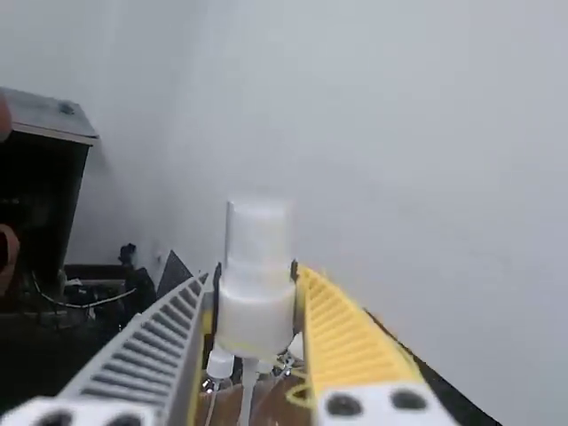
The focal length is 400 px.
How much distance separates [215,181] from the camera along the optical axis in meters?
1.301

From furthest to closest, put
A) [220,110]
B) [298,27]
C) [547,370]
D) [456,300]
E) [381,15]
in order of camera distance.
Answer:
[220,110] > [298,27] > [381,15] > [456,300] > [547,370]

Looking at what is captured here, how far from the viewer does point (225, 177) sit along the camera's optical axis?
4.117 ft

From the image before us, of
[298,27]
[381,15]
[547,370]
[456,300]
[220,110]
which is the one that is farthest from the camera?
[220,110]

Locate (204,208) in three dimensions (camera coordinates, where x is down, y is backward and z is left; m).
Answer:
(0.000, -1.347, 0.229)

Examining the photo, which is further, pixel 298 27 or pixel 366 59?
pixel 298 27

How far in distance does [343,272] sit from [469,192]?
316 millimetres

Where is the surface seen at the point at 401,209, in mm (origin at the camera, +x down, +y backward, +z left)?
(2, -785, -249)

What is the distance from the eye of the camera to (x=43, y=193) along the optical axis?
1.565 m

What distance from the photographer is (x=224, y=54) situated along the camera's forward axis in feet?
4.197

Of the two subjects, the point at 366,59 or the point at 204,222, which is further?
the point at 204,222

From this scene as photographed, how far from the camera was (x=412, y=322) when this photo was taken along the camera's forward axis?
2.486ft

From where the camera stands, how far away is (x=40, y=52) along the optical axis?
1.491 meters

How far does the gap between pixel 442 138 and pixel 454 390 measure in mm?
433

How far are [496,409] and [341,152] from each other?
1.815 ft

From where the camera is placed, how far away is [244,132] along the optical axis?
46.58 inches

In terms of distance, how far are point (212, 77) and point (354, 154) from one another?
669 millimetres

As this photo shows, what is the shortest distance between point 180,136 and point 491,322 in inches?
46.36

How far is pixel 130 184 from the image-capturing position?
1.711 meters

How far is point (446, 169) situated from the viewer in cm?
71.8

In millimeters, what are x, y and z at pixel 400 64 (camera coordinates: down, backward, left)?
(-281, -792, -249)

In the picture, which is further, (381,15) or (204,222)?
(204,222)

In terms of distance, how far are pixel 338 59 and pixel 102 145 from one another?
1106mm
